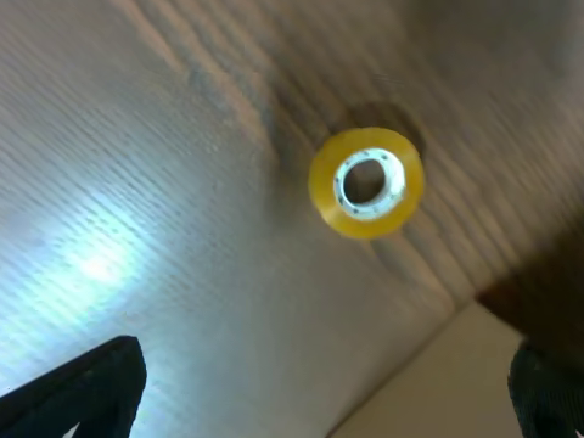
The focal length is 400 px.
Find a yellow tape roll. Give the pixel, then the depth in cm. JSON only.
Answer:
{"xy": [366, 183], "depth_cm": 20.7}

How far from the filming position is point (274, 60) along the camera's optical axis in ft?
0.62

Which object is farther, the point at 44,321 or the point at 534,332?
the point at 534,332

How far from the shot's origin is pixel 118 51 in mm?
183

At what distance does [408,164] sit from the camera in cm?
18.8

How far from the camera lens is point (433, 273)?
224 mm

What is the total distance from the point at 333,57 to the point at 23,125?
0.15 meters

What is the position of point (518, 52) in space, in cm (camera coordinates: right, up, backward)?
(12.1, 8.9, -20.1)

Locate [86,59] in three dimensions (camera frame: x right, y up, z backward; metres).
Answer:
(-0.091, 0.071, -0.182)

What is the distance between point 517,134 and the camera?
211mm

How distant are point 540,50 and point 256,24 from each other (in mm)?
152

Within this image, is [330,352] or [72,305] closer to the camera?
[72,305]

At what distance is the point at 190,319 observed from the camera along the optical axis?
215 millimetres

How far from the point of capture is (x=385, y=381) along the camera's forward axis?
23.7cm

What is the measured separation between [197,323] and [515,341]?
165 millimetres

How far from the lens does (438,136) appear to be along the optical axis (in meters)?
0.21

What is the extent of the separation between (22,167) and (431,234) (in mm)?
207
